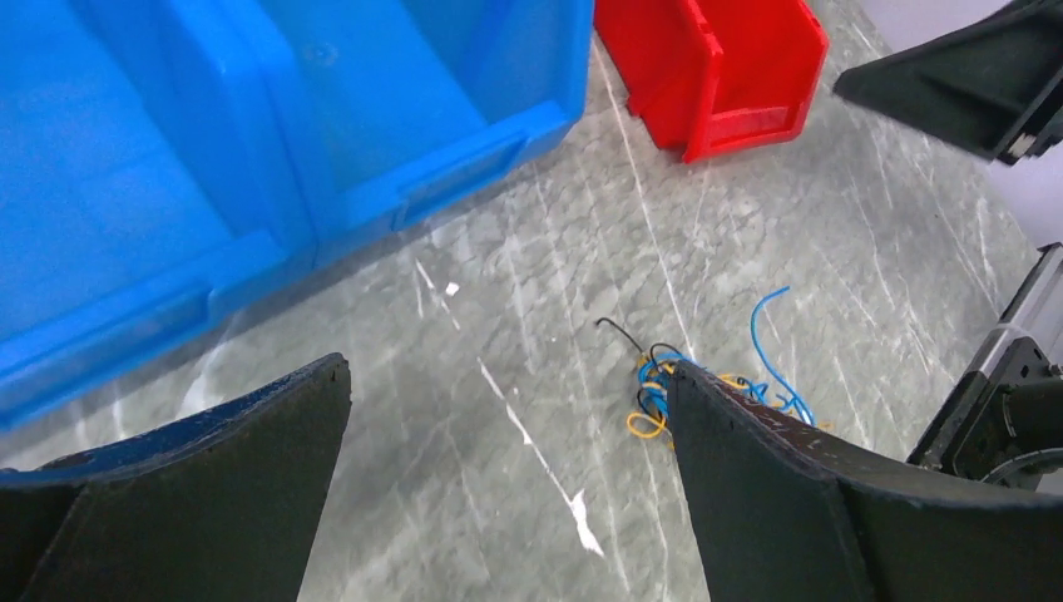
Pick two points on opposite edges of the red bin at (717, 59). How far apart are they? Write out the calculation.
Actual size: about 13.3 cm
Edges: (624, 81), (816, 81)
Size in the image = 816 - 624 = 192 px
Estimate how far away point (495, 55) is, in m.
0.29
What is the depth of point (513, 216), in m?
0.31
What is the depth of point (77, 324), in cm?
16.3
